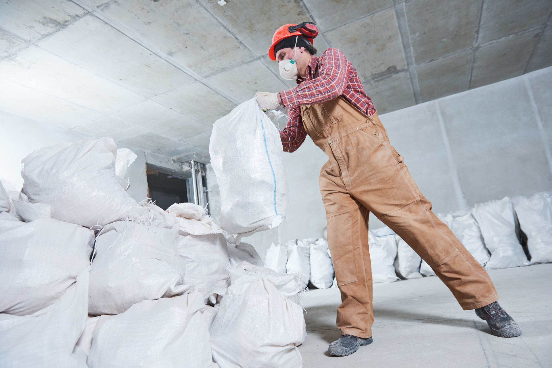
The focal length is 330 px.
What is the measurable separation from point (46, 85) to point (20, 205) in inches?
110

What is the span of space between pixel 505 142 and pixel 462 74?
1006mm

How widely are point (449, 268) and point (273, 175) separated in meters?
0.73

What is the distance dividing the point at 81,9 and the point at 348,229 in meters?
2.40

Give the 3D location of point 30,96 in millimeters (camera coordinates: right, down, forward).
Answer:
(-2487, -889, 3328)

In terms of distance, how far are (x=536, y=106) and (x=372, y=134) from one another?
3.93 metres

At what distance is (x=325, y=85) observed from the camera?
1.21m

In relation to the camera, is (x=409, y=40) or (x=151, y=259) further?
(x=409, y=40)

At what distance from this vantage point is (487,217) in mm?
3156

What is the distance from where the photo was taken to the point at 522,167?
12.9 feet

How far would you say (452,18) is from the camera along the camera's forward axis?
285 centimetres

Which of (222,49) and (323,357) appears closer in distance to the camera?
(323,357)

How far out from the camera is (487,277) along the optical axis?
47.1 inches

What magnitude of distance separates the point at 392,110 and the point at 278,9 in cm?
271

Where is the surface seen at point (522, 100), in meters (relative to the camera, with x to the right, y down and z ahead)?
(3.05, -1.03, 4.07)

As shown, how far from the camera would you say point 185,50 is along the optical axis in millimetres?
2885

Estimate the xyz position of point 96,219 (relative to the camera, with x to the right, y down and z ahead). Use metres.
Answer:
(-0.59, 0.12, 1.09)

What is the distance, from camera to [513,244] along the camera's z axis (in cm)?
297

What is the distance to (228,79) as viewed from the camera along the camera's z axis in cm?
346

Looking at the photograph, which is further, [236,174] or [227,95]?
[227,95]

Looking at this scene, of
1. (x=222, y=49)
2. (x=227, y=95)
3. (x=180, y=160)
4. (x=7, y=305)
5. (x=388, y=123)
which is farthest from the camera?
(x=180, y=160)

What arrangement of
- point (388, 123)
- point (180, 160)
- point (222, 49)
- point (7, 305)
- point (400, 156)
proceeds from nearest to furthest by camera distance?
point (7, 305)
point (400, 156)
point (222, 49)
point (388, 123)
point (180, 160)

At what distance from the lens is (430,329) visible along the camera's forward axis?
3.98ft
